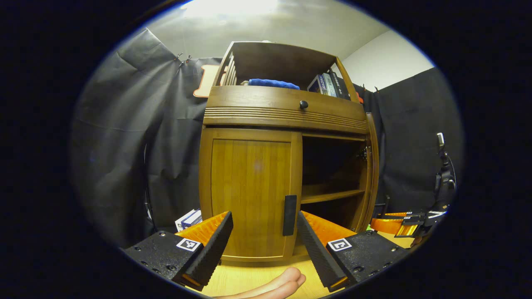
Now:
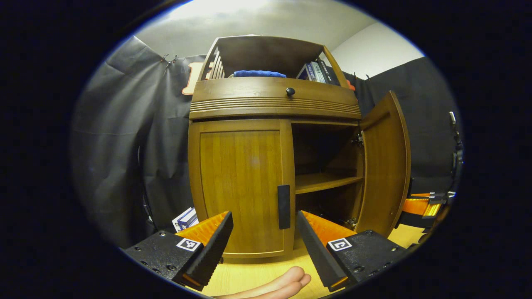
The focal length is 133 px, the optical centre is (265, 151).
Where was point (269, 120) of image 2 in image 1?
[281, 132]
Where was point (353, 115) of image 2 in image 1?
[361, 130]
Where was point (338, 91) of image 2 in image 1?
[348, 106]
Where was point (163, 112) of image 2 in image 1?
[172, 112]
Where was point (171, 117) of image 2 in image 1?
[180, 118]
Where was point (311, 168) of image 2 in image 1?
[316, 179]
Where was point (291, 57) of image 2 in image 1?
[304, 66]
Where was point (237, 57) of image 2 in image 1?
[251, 64]
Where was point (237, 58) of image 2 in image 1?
[250, 64]
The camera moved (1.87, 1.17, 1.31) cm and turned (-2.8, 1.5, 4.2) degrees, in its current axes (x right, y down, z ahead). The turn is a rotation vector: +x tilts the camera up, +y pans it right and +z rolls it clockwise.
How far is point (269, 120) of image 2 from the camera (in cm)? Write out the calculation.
Match in image 1: (281, 132)
Lens distortion: small
Corrected for the turn = (281, 132) rotated by (2.8, -1.5, -4.2) degrees = (276, 124)
Parallax in x = 276 - 269 = 7 px, too small to triangulate
Depth by eye ≈ 32.9 cm
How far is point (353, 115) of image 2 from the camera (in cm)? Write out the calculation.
Match in image 1: (361, 130)
Lens distortion: too large to triangulate
Depth by eye ≈ 36.1 cm
